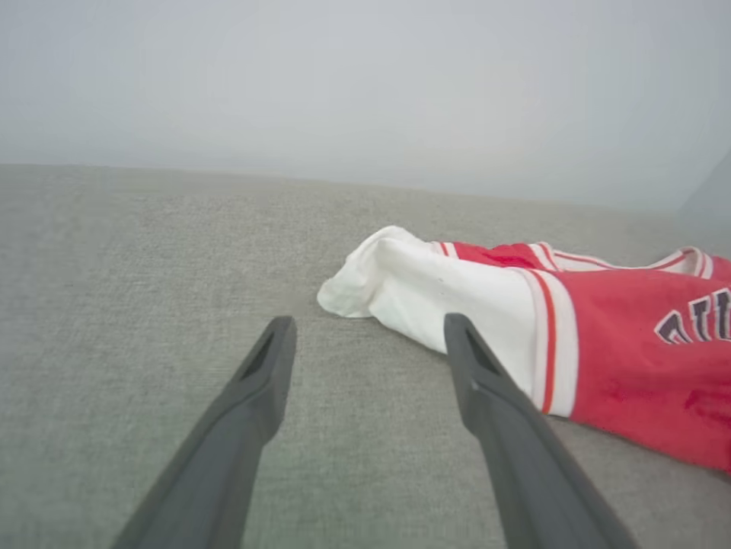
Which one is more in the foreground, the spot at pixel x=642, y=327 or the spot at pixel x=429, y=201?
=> The spot at pixel x=642, y=327
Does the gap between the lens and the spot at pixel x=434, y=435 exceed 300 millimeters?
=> No
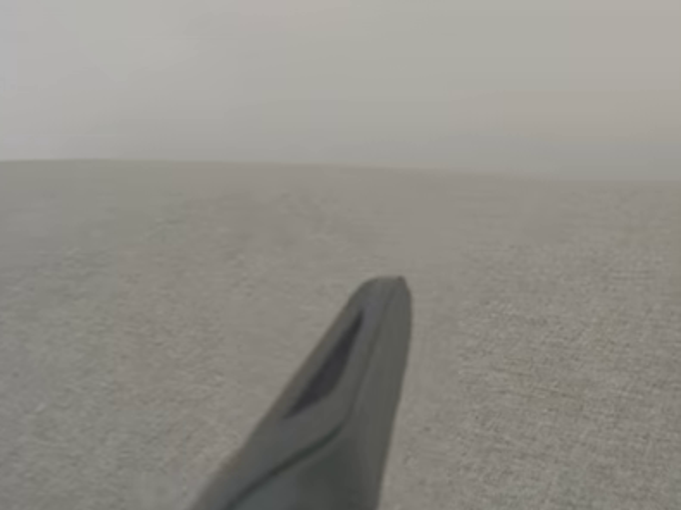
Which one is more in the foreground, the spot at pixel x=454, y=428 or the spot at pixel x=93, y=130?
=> The spot at pixel x=454, y=428
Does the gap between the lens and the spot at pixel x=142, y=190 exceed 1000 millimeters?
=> No
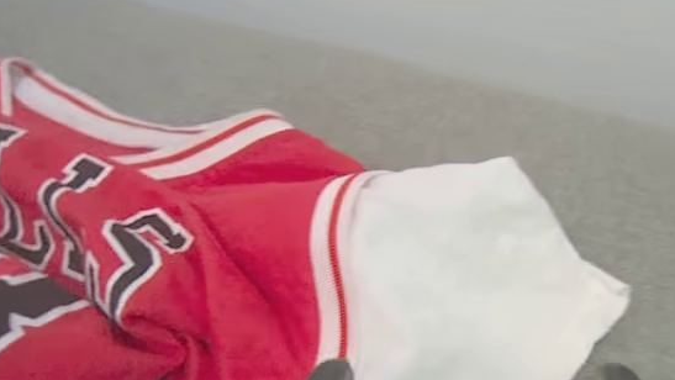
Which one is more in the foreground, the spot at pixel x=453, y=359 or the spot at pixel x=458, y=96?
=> The spot at pixel x=453, y=359
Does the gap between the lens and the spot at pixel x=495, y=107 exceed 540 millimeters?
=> No
